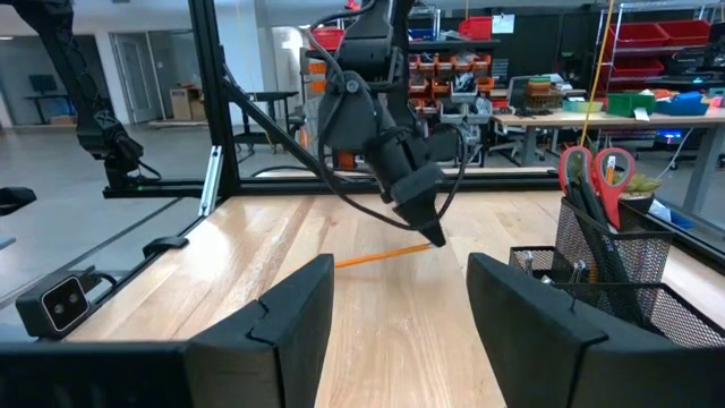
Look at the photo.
Going 20 cm along the direction the fingers point: short of the pencil at (378, 256) still?
[A] Yes
[B] No
-> [A] Yes
